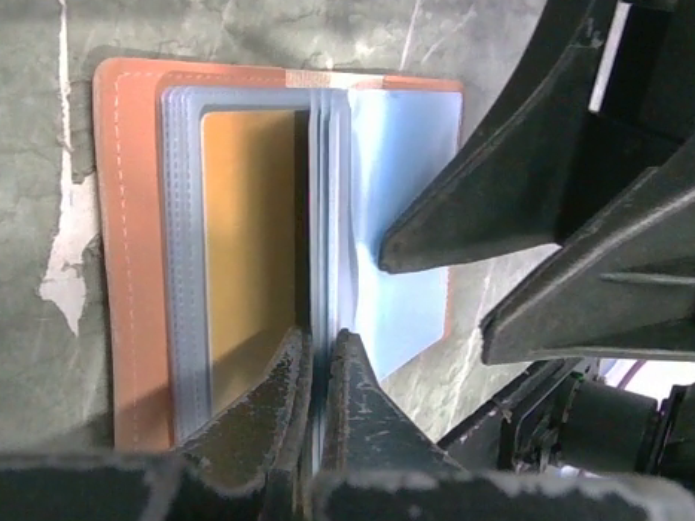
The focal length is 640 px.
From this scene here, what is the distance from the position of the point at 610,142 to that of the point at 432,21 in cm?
7.6

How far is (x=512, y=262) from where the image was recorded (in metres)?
0.34

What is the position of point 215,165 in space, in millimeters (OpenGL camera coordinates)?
(-31, 22, -154)

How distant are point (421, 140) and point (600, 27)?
0.216 ft

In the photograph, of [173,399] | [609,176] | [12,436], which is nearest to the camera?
[12,436]

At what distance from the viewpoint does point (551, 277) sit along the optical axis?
0.16 metres

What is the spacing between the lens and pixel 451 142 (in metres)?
0.24

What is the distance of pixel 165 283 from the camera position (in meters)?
0.15

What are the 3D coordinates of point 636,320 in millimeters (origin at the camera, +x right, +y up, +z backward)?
(81, -17, -178)

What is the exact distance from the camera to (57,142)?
0.408 ft

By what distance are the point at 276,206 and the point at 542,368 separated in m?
0.31

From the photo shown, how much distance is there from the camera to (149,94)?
13.6cm

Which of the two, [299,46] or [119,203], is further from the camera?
[299,46]

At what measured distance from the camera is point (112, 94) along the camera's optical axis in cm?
13.0

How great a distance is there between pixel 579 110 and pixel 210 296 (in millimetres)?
135

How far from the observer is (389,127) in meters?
0.20

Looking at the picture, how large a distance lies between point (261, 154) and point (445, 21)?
0.365ft

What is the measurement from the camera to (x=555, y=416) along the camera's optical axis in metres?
0.43

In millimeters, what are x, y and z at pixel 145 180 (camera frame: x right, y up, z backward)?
(-44, 17, -139)

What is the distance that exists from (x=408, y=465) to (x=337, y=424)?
0.02 metres

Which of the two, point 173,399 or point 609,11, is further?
point 609,11

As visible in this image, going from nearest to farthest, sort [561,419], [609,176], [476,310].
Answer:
[609,176] < [476,310] < [561,419]

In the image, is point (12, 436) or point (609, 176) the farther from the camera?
point (609, 176)
